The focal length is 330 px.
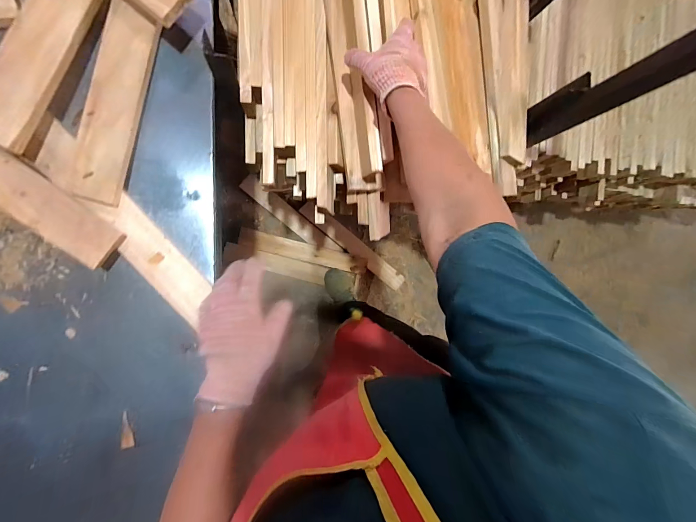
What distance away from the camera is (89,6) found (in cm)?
49.0

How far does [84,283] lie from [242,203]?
77.4 centimetres

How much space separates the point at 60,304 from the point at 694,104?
1.600m

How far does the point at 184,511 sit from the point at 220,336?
18.1 cm

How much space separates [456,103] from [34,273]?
0.768 metres

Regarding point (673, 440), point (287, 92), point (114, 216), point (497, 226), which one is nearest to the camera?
point (673, 440)

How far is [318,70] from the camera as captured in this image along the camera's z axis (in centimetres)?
58.8

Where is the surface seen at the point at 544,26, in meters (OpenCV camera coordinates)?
(0.511, -0.609, 0.848)

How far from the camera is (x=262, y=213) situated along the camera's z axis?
1288 millimetres

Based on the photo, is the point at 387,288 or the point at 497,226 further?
the point at 387,288

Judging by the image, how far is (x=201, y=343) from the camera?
1.341ft

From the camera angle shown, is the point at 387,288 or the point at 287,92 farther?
the point at 387,288

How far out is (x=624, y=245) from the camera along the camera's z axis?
1.580m

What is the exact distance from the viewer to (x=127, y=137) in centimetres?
51.9

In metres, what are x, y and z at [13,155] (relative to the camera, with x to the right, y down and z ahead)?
(-0.482, -0.152, 0.471)

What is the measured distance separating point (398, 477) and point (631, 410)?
14.7cm

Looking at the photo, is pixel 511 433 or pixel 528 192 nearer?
pixel 511 433

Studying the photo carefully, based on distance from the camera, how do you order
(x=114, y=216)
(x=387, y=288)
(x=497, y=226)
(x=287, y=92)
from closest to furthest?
(x=497, y=226) → (x=114, y=216) → (x=287, y=92) → (x=387, y=288)

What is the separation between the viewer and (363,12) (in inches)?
20.02

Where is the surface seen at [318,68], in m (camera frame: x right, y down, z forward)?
(-0.054, -0.346, 0.588)

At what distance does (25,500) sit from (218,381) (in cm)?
50.5

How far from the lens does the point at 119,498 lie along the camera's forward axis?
22.26 inches

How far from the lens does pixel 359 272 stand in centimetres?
136.6
